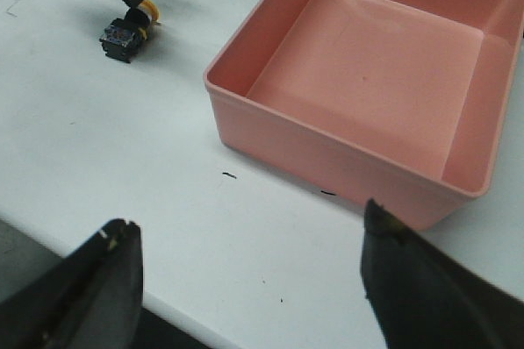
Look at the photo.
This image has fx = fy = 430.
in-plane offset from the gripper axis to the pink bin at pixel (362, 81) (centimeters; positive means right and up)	(+13.4, -5.2)
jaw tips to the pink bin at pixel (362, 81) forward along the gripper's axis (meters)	0.386
